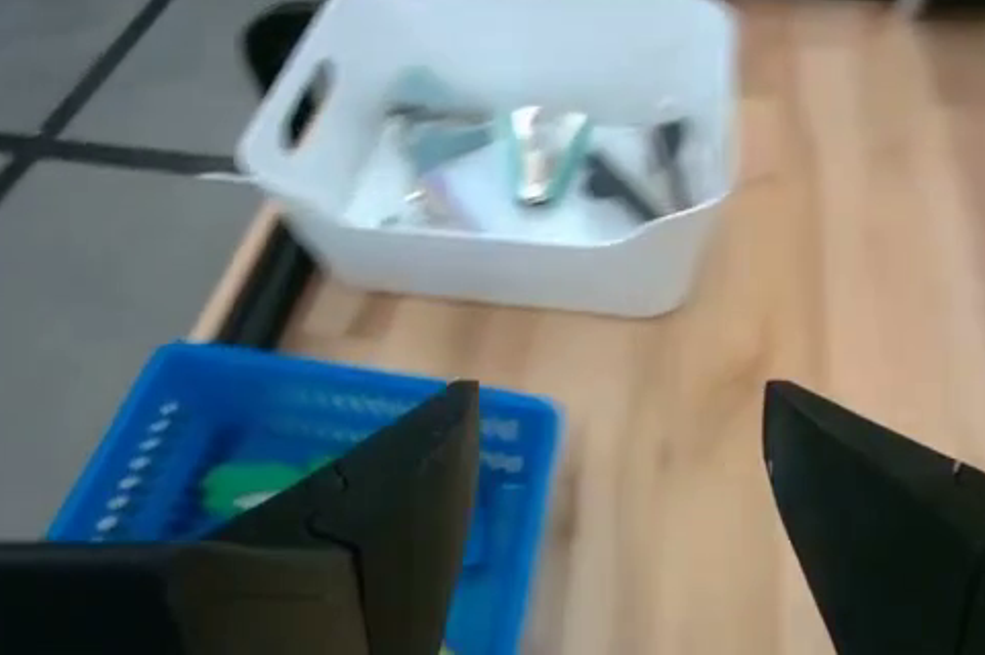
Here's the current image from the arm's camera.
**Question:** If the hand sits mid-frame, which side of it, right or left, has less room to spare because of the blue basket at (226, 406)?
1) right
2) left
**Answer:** 2

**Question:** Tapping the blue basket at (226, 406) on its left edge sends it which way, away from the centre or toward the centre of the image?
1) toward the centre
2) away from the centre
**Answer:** 1

